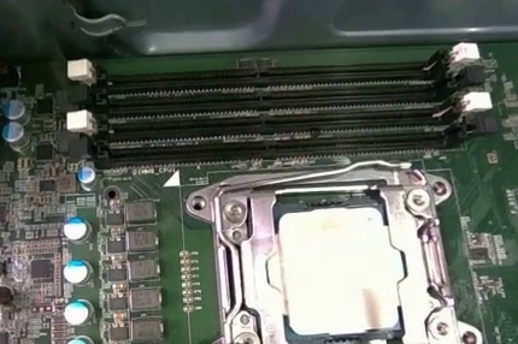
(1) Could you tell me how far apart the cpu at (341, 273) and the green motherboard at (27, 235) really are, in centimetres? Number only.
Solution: 11.5
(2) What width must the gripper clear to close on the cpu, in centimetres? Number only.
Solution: 4.9
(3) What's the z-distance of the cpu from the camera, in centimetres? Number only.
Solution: 16.9
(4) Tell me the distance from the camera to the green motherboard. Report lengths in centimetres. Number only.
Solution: 17.7
